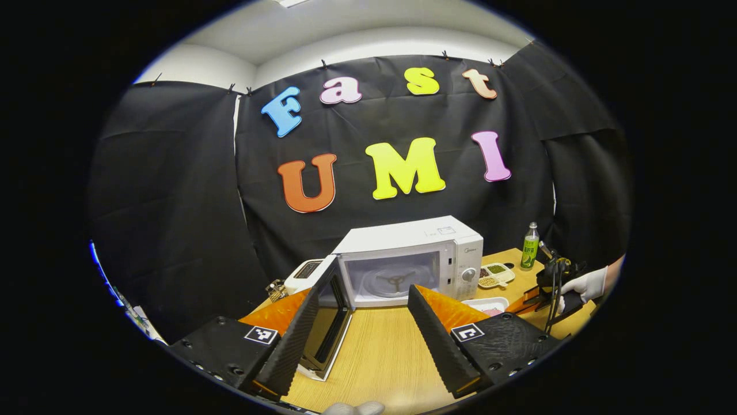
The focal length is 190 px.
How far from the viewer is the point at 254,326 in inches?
2.55

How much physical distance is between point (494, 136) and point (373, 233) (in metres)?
0.808

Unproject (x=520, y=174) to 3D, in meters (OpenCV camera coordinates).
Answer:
(0.779, -0.207, 0.682)

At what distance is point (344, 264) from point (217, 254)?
67.8cm

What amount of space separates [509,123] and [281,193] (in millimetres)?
1269

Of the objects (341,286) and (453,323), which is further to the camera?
(341,286)

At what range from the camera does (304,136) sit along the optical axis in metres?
0.810

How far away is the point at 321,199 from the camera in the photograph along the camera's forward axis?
0.829 m

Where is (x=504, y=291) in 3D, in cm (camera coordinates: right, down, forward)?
(42.8, 29.0, 40.3)

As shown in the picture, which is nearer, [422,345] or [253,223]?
[422,345]

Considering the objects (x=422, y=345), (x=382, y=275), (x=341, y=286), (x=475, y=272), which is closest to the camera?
(x=422, y=345)

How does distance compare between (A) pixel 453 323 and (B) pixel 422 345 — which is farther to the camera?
(B) pixel 422 345

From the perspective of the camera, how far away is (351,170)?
81.5 centimetres

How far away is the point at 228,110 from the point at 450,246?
1294mm

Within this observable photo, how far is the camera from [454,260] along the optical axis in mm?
406

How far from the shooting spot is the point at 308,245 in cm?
84.4

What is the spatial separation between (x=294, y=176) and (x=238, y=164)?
376 millimetres

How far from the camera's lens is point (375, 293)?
1.761ft

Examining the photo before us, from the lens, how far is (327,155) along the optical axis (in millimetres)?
810

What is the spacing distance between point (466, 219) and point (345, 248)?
1.930 ft

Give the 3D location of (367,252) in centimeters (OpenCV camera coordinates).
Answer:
(-0.1, 11.4, 43.2)

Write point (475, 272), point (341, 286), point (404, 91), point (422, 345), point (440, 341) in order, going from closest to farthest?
1. point (440, 341)
2. point (422, 345)
3. point (475, 272)
4. point (341, 286)
5. point (404, 91)

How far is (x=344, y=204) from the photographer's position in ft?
2.713
